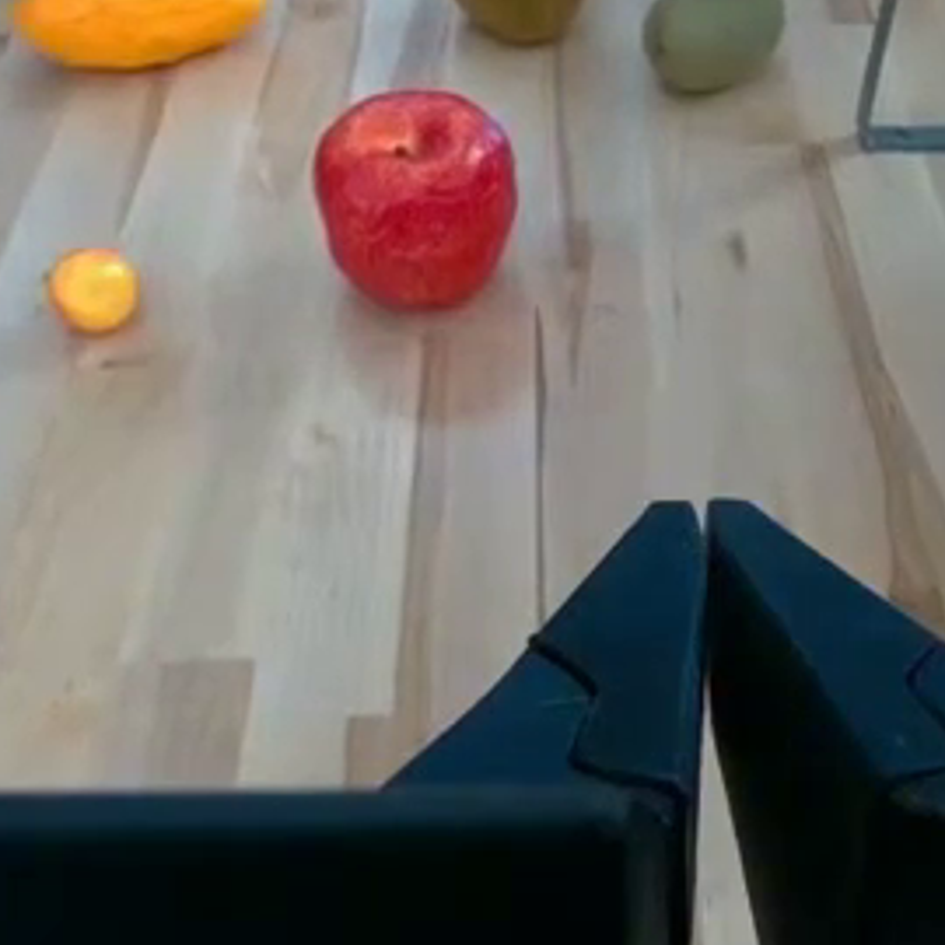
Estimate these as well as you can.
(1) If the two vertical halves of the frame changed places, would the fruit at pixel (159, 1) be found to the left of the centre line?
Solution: No
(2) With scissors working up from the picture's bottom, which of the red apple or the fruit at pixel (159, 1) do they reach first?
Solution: The red apple
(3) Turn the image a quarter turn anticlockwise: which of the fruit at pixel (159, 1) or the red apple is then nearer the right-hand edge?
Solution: The red apple
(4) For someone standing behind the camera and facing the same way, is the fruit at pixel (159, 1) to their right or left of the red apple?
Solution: Left
